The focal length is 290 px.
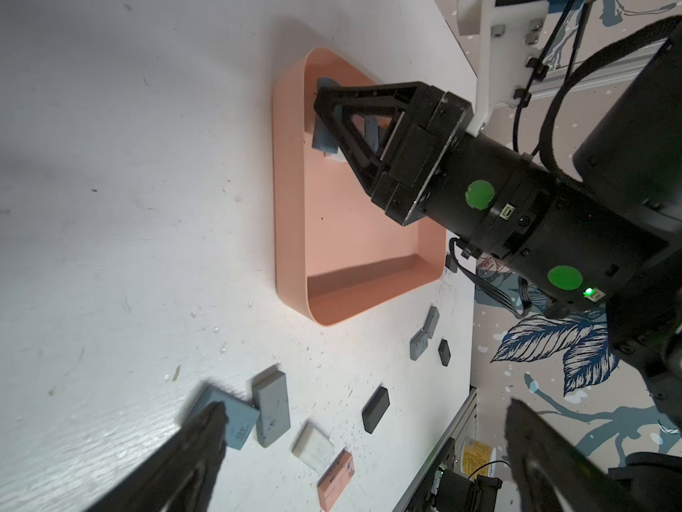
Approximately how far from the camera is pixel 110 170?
0.490 ft

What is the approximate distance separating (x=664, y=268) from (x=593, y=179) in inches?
2.21

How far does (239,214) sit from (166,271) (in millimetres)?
55

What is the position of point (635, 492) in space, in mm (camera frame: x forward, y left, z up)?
(256, -283, -212)

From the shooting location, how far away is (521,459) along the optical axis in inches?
3.24

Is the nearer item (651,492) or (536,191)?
(536,191)

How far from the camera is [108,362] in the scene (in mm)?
155

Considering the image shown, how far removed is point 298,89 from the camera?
186mm

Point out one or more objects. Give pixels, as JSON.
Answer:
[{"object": "blue eraser", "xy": [235, 418]}]

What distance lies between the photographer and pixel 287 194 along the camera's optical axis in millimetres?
206

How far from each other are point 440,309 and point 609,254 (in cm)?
40.2

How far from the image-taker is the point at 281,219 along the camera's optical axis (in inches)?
8.45

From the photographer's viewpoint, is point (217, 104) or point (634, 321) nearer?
point (634, 321)

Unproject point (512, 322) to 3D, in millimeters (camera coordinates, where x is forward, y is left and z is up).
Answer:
(695, -435, -157)

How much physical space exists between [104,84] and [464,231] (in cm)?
19.5

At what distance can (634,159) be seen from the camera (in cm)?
10.2

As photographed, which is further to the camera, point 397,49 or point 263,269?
point 397,49

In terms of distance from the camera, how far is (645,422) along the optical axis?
53.2cm
